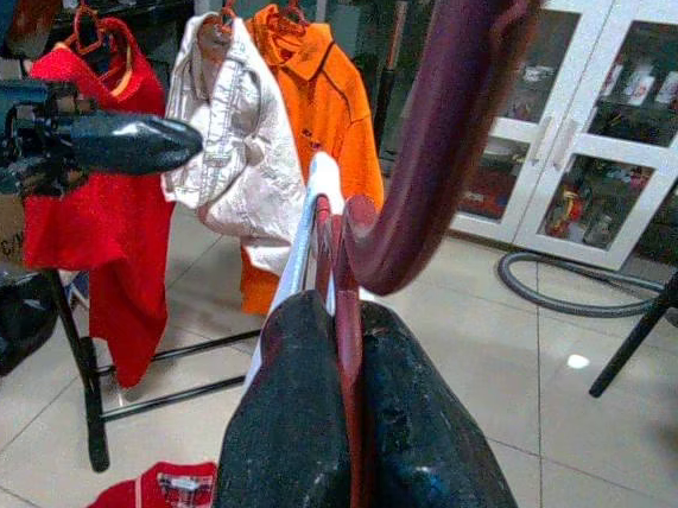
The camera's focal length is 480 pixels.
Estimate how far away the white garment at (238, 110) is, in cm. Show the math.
Physical size ≈ 35.3 cm
Endpoints: (230, 234), (244, 23)
Size in pixels = √((244 − 230)² + (234 − 23)²) = 211 px
Distance = focal length × physical size ÷ size in pixels = 480 × 35.3 ÷ 211 = 80.3 cm
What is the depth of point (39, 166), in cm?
24.1
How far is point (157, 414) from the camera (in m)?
1.124
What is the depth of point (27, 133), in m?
0.238
